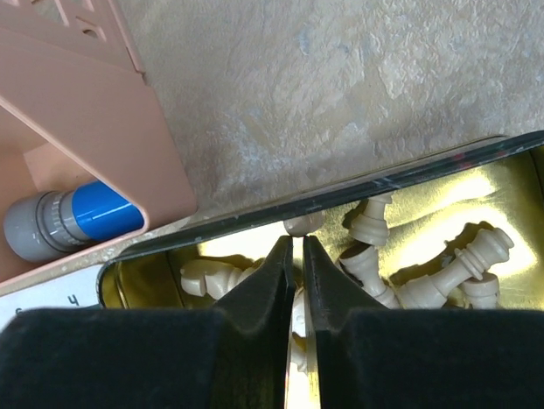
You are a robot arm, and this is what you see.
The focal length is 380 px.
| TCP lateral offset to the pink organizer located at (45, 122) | 2.9 inches left |
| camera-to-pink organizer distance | 4.3 inches |
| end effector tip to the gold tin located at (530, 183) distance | 3.8 inches |
